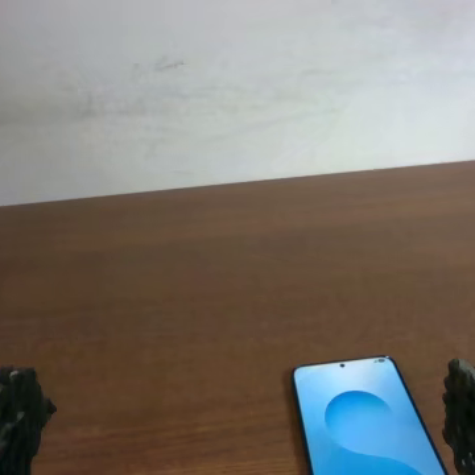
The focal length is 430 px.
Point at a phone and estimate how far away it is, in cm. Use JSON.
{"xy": [366, 433], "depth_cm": 26.2}
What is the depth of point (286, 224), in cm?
50.2
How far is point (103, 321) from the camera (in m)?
0.380
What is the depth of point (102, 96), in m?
0.546
